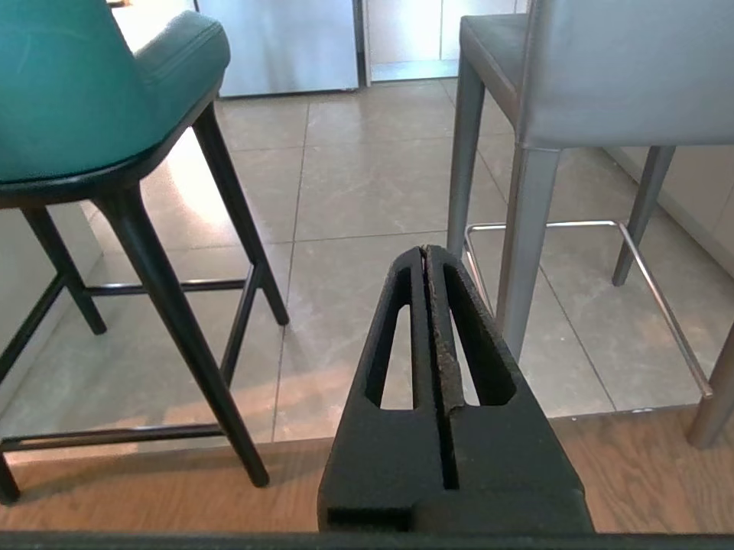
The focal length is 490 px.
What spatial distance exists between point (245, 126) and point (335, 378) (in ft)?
4.298

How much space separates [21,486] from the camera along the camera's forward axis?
80.3cm

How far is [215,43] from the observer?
646mm

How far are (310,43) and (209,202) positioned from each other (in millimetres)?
946

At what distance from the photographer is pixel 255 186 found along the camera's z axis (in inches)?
60.60

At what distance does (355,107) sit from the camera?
202.5cm

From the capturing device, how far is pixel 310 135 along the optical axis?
1.824 m

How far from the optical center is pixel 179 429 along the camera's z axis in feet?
2.389

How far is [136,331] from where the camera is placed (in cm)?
105.8

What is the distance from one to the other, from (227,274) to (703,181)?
1.114 m

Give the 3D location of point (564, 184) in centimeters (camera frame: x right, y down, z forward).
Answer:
(59.4, -27.3, 145.9)

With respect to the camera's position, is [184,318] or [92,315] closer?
[184,318]

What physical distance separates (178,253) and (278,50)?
1147 millimetres

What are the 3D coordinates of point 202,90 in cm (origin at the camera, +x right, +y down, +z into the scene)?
(-19.9, -22.4, 60.3)

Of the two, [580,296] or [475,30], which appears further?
[580,296]

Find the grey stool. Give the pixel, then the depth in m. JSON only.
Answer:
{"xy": [696, 69], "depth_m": 0.427}

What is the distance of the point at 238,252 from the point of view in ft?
4.156
